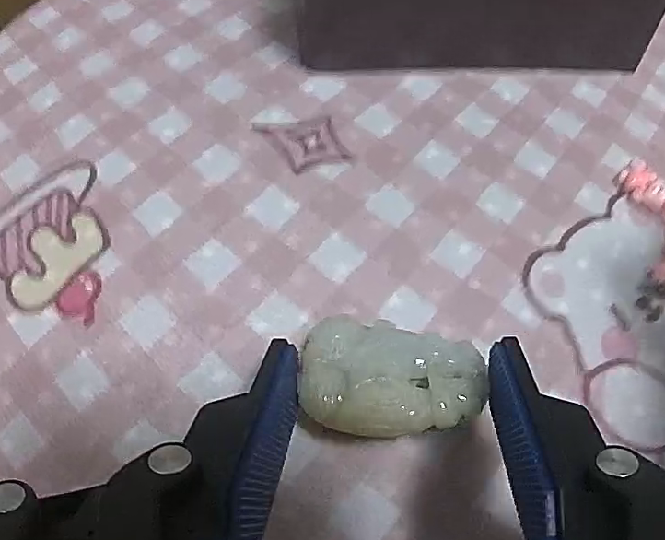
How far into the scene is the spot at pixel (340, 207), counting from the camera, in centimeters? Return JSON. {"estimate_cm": 16.7}
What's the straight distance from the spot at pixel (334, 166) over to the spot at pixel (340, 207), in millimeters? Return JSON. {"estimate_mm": 16}
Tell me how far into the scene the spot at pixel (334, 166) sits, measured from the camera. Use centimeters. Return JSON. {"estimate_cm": 17.5}
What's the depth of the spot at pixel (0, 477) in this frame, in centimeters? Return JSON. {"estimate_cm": 12.2}
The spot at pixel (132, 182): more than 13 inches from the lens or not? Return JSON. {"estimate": false}
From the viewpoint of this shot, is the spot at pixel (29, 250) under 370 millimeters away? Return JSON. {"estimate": true}
